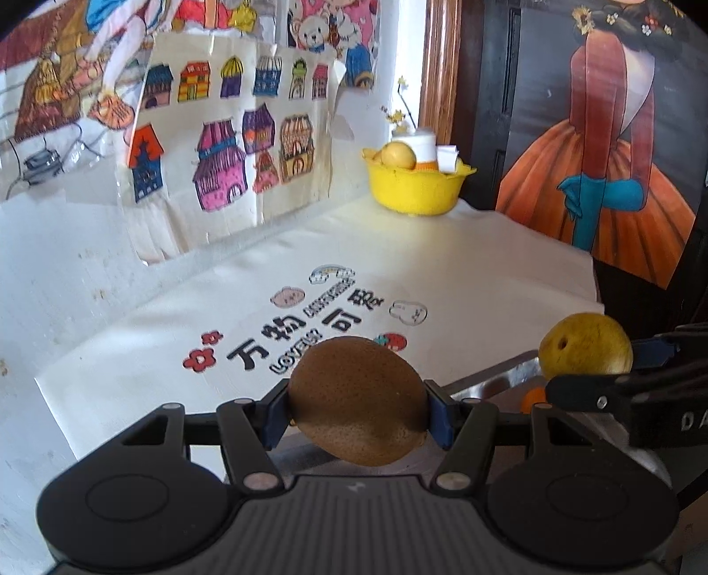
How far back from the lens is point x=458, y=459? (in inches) Maybe 2.7 in.
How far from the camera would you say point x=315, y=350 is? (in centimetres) Its depth is about 13.3 cm.
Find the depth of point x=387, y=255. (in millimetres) I'd estimate 456 mm.
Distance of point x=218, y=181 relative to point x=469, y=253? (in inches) 14.8 in
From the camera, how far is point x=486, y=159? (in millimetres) 789 mm, roughly.
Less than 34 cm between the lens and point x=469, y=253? No.
